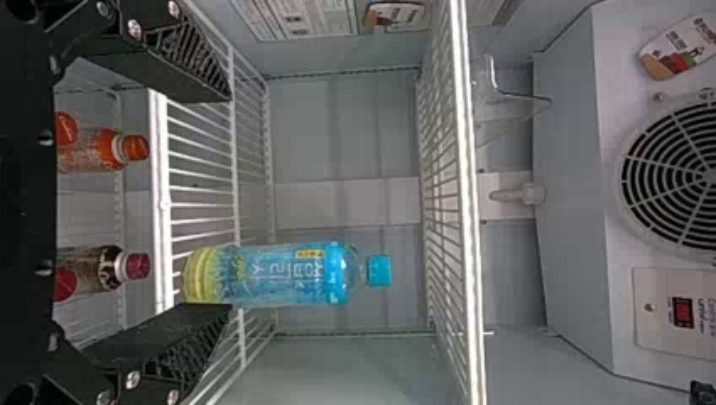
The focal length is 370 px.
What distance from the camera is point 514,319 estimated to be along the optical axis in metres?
0.655

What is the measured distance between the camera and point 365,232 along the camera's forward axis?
673mm

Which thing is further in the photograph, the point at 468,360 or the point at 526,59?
the point at 526,59

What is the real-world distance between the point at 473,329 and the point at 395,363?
24.7 cm

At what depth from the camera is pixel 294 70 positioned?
633 mm

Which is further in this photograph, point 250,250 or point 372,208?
point 372,208

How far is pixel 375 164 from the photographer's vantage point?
675mm

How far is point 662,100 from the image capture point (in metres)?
0.412

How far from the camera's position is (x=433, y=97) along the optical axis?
49.7 centimetres

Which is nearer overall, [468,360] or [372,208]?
[468,360]

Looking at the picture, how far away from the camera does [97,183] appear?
66.3cm

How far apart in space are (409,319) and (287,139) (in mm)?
404

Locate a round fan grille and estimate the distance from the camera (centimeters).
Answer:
[667,181], 39.8 centimeters

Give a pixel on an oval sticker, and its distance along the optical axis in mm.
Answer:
(679, 46), 397 mm

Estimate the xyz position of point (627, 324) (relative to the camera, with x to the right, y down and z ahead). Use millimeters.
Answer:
(317, 149, 437)

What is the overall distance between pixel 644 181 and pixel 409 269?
38.2cm

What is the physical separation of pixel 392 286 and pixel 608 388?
0.351 metres

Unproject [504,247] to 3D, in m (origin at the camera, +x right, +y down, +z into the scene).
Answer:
(0.251, 0.083, 0.655)

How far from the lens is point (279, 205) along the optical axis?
67.2cm
